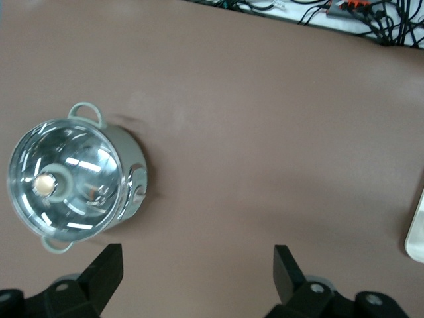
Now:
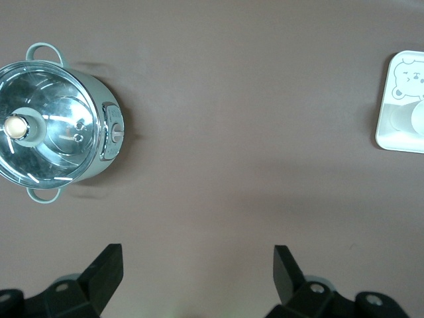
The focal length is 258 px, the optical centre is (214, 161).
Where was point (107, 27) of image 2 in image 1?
[150, 86]
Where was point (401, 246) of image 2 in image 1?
out of view
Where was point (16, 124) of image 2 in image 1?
[44, 183]
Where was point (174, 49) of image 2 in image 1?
[210, 117]
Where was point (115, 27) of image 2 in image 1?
[157, 87]
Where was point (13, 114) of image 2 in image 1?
[43, 171]
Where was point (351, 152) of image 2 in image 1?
[375, 253]
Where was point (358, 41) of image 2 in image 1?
[399, 141]
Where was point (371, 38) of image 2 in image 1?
[414, 140]
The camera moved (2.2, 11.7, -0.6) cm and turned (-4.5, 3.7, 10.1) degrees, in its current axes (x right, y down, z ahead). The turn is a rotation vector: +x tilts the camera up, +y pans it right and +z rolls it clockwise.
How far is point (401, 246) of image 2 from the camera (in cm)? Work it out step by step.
In image 1: out of view, so can't triangulate
Estimated depth: about 63.9 cm
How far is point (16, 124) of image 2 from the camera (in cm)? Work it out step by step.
In image 1: (44, 183)
Lens distortion: small
Without the rotation = (44, 183) rotated by (4.5, -3.7, -10.1) degrees = (26, 195)
Parallax in y = 195 - 124 = 71 px
Pixels from centre = 195 - 161 = 34 px
Depth = (focal length * move down - pixels from centre * move ahead) / parallax = (258 * 11.7 - 34 * (-0.6)) / 71 = (3018.6 - (-20.4)) / 71 = 3039 / 71 = 42.8 cm
